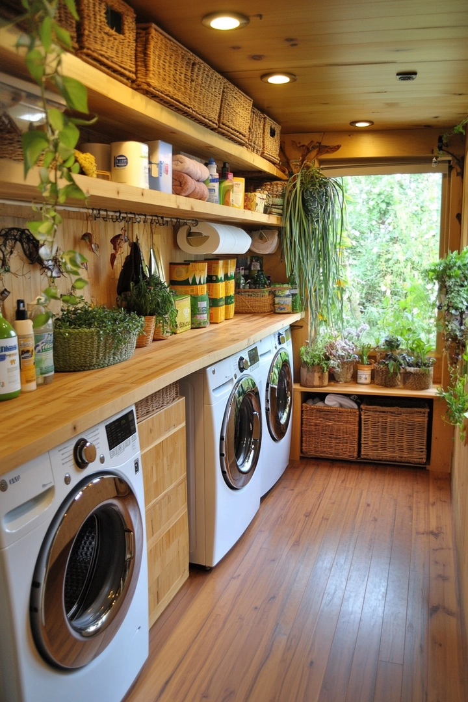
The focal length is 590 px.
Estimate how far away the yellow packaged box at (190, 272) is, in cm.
305.3
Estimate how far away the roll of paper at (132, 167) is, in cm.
208.4
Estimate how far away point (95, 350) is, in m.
2.012
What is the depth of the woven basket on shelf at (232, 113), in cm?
273.0
